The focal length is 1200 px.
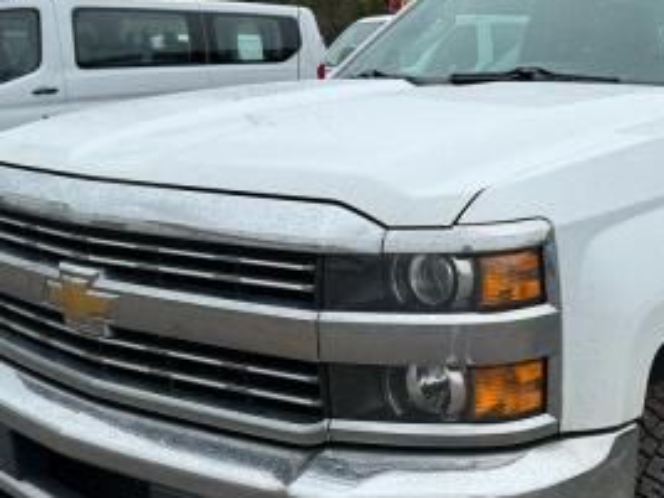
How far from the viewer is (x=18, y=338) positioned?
297 cm

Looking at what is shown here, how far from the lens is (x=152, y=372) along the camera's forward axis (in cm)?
250

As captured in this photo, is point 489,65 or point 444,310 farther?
point 489,65

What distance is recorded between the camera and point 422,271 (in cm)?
213

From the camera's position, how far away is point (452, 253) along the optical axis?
6.91 ft

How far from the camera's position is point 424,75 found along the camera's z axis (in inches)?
145

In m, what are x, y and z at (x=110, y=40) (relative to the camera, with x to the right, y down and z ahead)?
(-1.95, -1.86, 11.06)

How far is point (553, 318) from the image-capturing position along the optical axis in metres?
2.13

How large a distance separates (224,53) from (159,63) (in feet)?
2.41

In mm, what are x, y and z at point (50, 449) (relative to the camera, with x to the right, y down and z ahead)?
(-609, 440, 2721)

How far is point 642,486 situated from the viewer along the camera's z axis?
2.38 meters

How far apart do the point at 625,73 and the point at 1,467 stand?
74.2 inches

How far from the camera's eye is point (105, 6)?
1108 cm

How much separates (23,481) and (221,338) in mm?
777

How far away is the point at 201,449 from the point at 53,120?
116 cm

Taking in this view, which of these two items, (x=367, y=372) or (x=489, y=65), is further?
(x=489, y=65)

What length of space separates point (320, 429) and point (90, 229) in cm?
68

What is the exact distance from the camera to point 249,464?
2.30 m

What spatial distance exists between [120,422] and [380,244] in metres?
0.78

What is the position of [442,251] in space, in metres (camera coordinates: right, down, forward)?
(0.19, 0.00, 2.11)

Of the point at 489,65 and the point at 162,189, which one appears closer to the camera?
the point at 162,189
